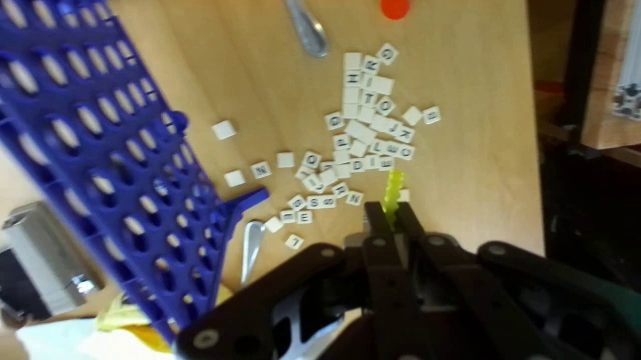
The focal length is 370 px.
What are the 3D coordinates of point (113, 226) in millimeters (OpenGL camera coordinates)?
(-117, -24, -207)

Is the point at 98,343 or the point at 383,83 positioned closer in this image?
the point at 383,83

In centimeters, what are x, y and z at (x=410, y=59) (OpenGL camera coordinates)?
(10.2, 14.4, -42.8)

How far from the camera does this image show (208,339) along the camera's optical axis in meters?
0.084

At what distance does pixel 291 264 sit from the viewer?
11.3 cm

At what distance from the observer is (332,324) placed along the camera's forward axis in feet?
0.400

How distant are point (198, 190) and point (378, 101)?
23.4cm

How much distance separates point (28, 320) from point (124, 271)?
1.293 feet

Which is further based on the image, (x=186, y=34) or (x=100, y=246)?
(x=186, y=34)

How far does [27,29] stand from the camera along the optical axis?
0.197 metres

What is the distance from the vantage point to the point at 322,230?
1.649ft

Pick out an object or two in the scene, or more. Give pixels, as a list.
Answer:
- disc [393, 187]

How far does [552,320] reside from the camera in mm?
105

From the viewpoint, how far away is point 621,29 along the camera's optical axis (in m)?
0.425

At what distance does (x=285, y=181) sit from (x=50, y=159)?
0.298m

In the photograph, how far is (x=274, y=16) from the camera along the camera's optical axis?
1.286 ft

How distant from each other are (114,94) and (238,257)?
0.961ft

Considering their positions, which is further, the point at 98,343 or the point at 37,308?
the point at 98,343
